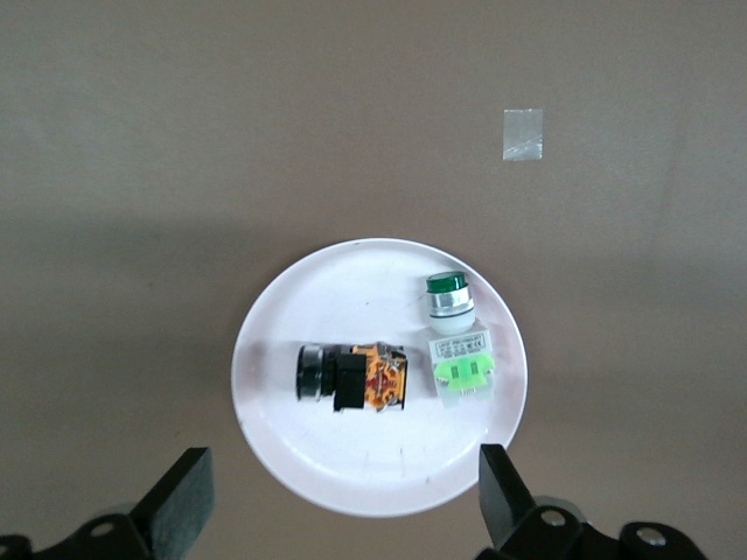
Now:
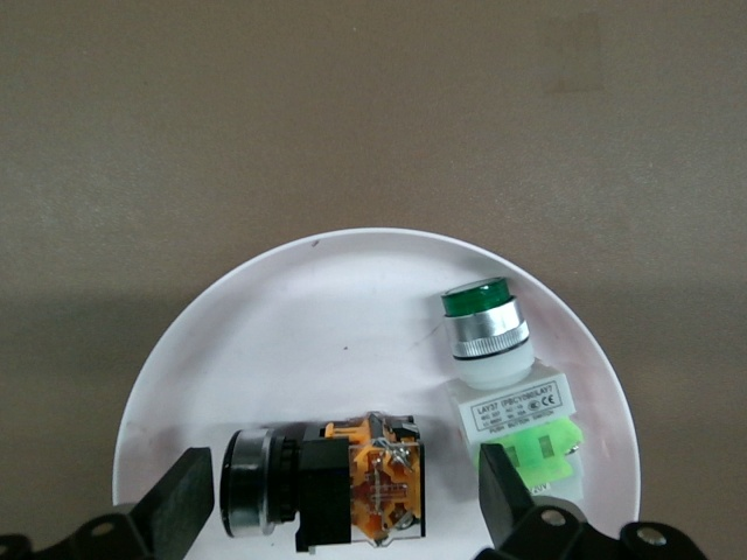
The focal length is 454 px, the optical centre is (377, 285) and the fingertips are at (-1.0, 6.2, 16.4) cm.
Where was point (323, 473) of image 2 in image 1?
[352, 371]
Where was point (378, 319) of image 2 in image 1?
[388, 288]
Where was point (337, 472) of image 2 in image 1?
[359, 371]
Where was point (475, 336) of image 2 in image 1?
[443, 305]
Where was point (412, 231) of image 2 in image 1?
[413, 243]
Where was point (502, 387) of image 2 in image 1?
[454, 334]
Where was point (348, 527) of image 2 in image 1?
[362, 401]
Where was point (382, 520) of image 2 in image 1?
[381, 399]
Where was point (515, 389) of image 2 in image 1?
[460, 335]
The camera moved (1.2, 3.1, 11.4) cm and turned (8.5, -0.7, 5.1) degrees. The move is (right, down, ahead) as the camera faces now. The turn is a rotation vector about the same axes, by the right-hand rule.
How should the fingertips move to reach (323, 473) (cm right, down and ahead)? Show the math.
In image 1: (352, 371)
Lens distortion: small
Corrected for the turn = (352, 371) rotated by (-8.5, 0.7, -5.1) degrees = (368, 445)
Shift in x = 368 - 323 = 45 px
Pixels from centre = 368 - 377 = -9 px
Depth = (focal length * move right - pixels from centre * move ahead) / shift = (454 * 1.2 - (-9) * 11.4) / 45 = (544.8 - (-102.6)) / 45 = 647.4 / 45 = 14.4 cm
Right of the camera = (x - centre x) * depth / focal length = (323 - 377) * 14.4 / 454 = -1.7 cm
Down from the camera = (y - centre y) * depth / focal length = (473 - 285) * 14.4 / 454 = 6.0 cm
From the fingertips = (right, down, depth) - fingertips = (-1.7, 6.0, 14.4) - (-1.0, 6.2, 16.4) = (-0.7, -0.2, -2.0) cm
Would closing now pinch that exact spot? yes
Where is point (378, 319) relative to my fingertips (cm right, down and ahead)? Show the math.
In image 1: (388, 288)
Lens distortion: small
Corrected for the turn = (388, 288) rotated by (-8.5, 0.7, -5.1) degrees = (397, 355)
Shift in y = 355 - 319 = 36 px
Pixels from centre = 355 - 285 = 70 px
Depth = (focal length * move down - pixels from centre * move ahead) / shift = (454 * 3.1 - 70 * 11.4) / 36 = (1407.4 - 798) / 36 = 609.4 / 36 = 16.9 cm
Right of the camera = (x - centre x) * depth / focal length = (378 - 377) * 16.9 / 454 = 0.0 cm
Down from the camera = (y - centre y) * depth / focal length = (319 - 285) * 16.9 / 454 = 1.3 cm
From the fingertips = (right, down, depth) - fingertips = (0.0, 1.3, 16.9) - (-1.0, 6.2, 16.4) = (1.0, -4.9, 0.5) cm
Would closing now pinch that exact spot? no
